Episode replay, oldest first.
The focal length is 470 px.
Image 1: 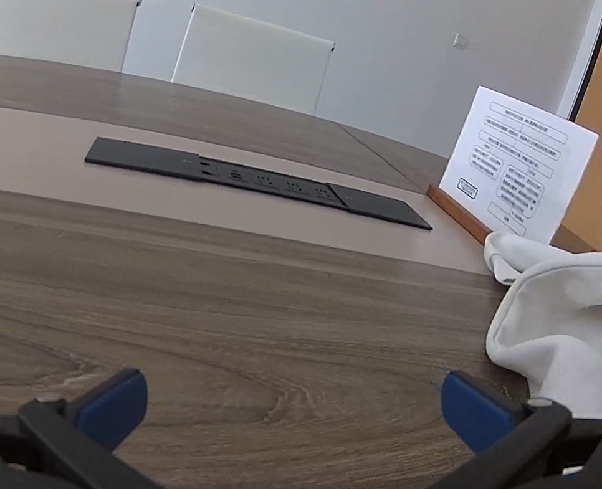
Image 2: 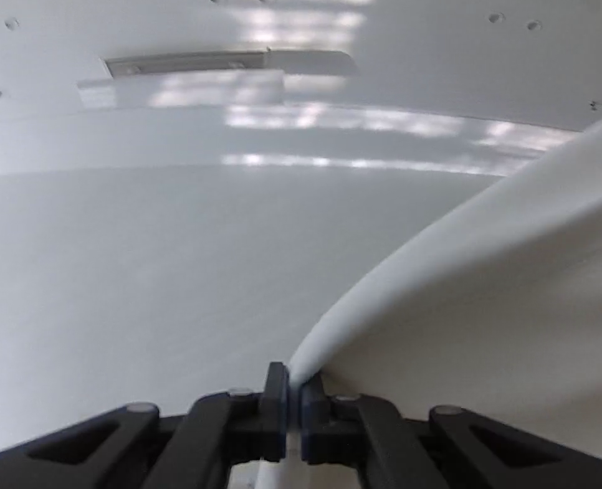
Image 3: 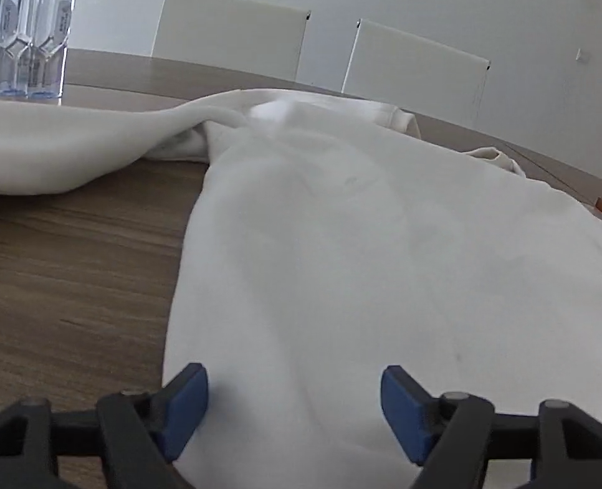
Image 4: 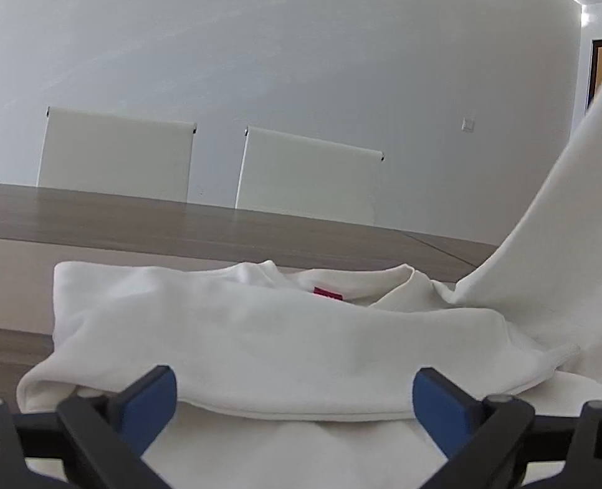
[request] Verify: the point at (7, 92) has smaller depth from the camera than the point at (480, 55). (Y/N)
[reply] Y
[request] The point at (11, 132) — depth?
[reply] 195.2 cm
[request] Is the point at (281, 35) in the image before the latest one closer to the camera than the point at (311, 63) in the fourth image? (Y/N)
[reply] Y
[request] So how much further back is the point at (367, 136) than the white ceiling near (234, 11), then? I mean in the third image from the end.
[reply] 110.7 cm
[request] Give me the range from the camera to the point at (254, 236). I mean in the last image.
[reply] 82.7 cm
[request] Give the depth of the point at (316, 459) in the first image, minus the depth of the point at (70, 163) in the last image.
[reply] -83.5 cm
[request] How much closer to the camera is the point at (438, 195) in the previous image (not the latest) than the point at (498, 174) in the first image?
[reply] 23.7 cm
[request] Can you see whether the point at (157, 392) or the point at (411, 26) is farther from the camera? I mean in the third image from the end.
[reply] the point at (157, 392)
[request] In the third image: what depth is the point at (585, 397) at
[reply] 20.5 cm
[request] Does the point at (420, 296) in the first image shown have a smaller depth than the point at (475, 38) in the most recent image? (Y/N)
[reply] Y
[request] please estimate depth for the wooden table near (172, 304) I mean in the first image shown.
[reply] 27.7 cm
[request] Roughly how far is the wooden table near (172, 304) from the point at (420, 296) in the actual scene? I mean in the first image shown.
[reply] 22.5 cm
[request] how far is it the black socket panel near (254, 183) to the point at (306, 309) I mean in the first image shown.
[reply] 23.3 cm
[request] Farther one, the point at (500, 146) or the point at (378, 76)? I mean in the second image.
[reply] the point at (500, 146)
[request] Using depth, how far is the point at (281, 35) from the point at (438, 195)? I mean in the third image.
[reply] 90.7 cm
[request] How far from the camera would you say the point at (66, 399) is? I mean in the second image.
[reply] 226.7 cm
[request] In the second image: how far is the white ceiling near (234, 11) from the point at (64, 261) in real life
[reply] 176.1 cm
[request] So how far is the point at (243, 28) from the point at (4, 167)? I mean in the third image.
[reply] 102.2 cm
